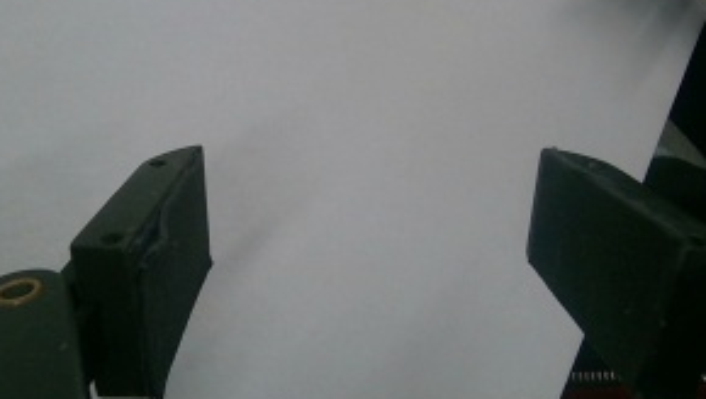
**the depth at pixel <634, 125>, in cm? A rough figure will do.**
approx. 29 cm

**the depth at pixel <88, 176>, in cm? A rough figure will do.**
approx. 14 cm

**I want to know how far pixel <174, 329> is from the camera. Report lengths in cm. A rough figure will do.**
approx. 8 cm

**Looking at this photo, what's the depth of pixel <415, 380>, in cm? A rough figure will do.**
approx. 17 cm

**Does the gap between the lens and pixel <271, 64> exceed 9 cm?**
yes

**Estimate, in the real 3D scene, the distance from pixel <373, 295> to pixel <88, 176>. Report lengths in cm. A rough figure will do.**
approx. 9 cm

